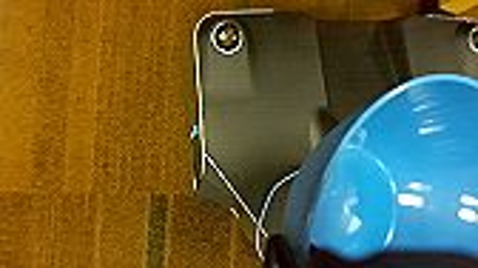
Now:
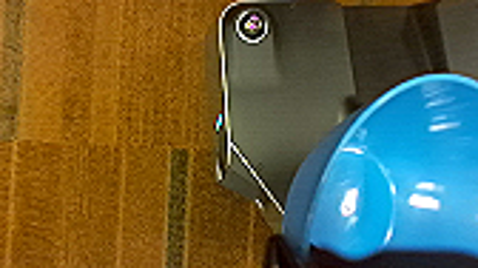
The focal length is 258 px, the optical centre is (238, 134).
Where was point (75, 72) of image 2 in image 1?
[47, 118]
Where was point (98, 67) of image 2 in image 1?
[73, 112]
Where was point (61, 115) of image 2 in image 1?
[32, 163]
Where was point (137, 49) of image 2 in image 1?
[116, 94]
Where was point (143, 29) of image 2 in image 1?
[121, 72]
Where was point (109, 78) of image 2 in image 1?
[85, 123]
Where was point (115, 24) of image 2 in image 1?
[91, 67]
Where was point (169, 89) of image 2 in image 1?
[148, 135]
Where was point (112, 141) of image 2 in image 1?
[87, 188]
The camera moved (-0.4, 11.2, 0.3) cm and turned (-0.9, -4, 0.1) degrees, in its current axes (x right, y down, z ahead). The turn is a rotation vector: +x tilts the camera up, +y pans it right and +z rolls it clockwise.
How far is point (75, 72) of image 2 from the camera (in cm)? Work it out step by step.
In image 1: (47, 118)
Lens distortion: small
With the camera's turn undone = (47, 118) rotated by (0.9, 4, -0.1) degrees = (73, 115)
Disparity in y = 115 - 72 = 43 px
Pixels from centre = 115 - 134 = -19 px
Depth = (focal length * move down - pixels from centre * move ahead) / disparity = (258 * 11.2 - (-19) * 0.3) / 43 = (2889.6 - (-5.7)) / 43 = 2895.3 / 43 = 67.3 cm
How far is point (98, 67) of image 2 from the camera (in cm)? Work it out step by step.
In image 1: (73, 112)
Lens distortion: small
With the camera's turn undone = (73, 112) rotated by (0.9, 4, -0.1) degrees = (97, 109)
Disparity in y = 109 - 67 = 42 px
Pixels from centre = 109 - 134 = -25 px
Depth = (focal length * move down - pixels from centre * move ahead) / disparity = (258 * 11.2 - (-25) * 0.3) / 42 = (2889.6 - (-7.5)) / 42 = 2897.1 / 42 = 69.0 cm
